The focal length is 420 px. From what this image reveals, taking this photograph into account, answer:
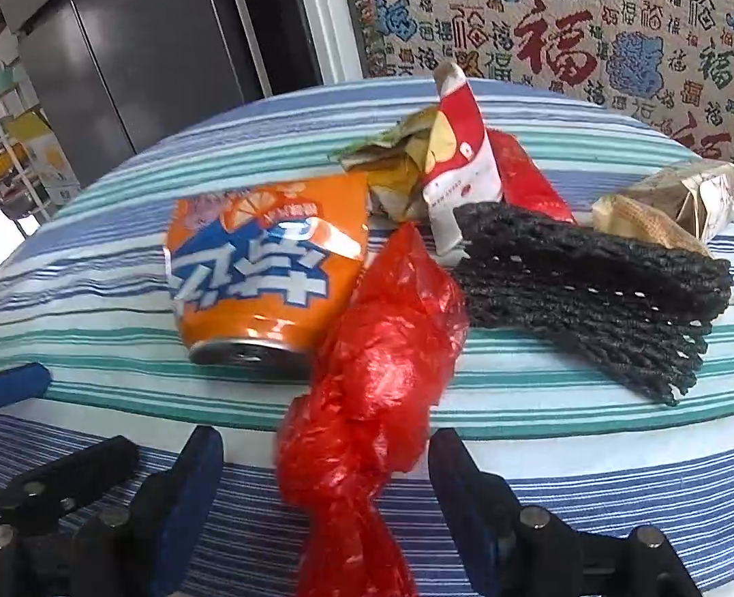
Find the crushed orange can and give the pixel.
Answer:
[257, 280]

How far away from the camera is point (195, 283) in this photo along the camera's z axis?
0.14 meters

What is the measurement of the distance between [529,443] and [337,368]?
75 mm

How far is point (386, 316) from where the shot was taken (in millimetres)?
116

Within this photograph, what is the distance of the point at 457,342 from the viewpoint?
132 mm

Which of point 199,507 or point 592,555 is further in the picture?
point 199,507

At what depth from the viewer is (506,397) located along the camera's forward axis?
0.15m

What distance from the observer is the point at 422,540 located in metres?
0.11

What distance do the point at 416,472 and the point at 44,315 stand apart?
0.815ft

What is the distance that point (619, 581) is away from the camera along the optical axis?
0.06m

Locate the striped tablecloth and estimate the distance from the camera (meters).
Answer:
(638, 499), 0.109 meters

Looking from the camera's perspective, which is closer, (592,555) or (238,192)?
(592,555)

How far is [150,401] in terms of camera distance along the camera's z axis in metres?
0.16

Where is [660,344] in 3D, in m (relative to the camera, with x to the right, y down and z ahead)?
(0.114, 0.016, 0.132)

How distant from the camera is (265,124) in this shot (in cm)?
36.8

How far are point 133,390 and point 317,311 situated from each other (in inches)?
4.01

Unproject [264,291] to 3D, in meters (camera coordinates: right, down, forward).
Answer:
(-0.033, -0.002, 0.133)

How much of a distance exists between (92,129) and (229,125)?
33.06 inches

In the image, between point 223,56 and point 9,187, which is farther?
point 9,187
